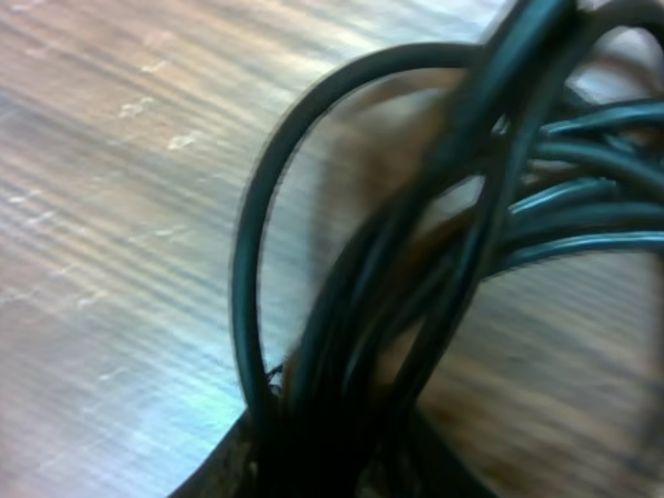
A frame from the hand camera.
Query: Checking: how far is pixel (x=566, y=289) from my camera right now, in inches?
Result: 3.5
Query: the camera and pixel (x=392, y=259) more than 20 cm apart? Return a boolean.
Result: False
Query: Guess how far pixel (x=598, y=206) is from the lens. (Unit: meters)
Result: 0.081
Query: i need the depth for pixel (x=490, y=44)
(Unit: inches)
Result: 3.2
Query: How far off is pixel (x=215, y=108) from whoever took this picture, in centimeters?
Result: 9.3
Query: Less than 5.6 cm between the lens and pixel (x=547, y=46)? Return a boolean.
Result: False
